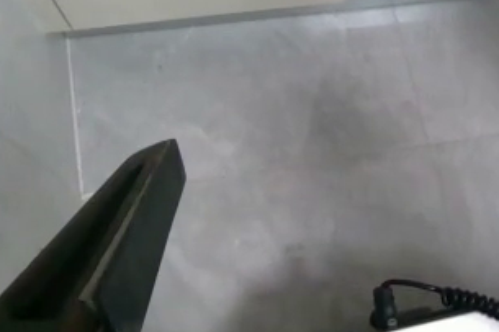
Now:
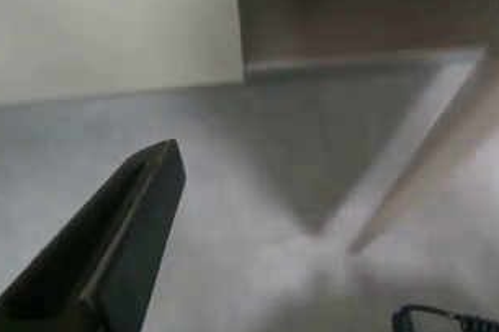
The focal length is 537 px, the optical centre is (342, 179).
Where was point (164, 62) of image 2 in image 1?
out of view
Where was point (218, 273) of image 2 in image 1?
[318, 186]
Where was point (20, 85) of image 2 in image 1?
[145, 2]
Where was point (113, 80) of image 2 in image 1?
out of view
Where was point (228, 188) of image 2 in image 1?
[320, 109]
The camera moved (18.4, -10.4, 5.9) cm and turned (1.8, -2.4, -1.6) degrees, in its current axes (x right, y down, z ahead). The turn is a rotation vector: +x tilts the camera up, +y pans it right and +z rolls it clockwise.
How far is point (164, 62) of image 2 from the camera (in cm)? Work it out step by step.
In image 1: out of view, so can't triangulate
Depth by eye ≈ 69.9 cm
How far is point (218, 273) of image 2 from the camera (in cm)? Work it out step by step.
In image 1: (318, 186)
Lens distortion: small
Without the rotation = (318, 186) rotated by (-1.8, 2.4, 1.6) degrees = (340, 203)
Parallax in x = 340 - 218 = 122 px
Pixels from centre = 340 - 342 = -2 px
Depth = (focal length × move right - pixels from centre × move ahead) / parallax = (537 × 18.4 - (-2) × 5.9) / 122 = (9880.8 - (-11.8)) / 122 = 9892.6 / 122 = 81.1 cm
